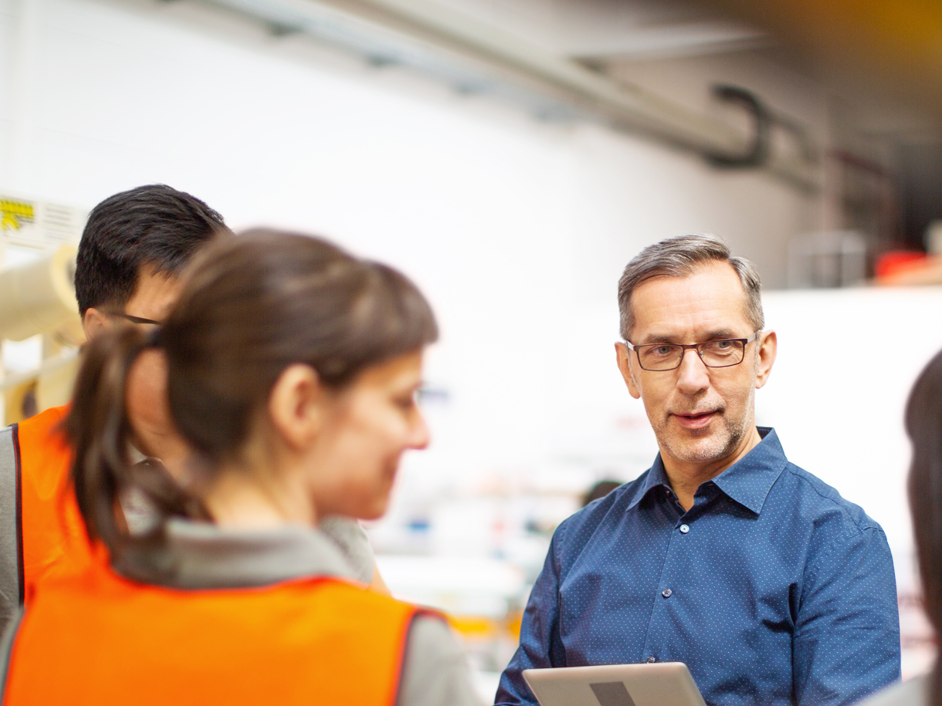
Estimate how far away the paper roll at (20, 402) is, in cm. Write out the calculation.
Opposite edges: (20, 374), (20, 421)
Actual size ~ 11.1 cm
Apparent size = 421 - 374 = 47 px
Focal length ~ 1050 px
Depth = focal length * actual size / apparent size = 1050 * 11.1 / 47 = 248.0 cm
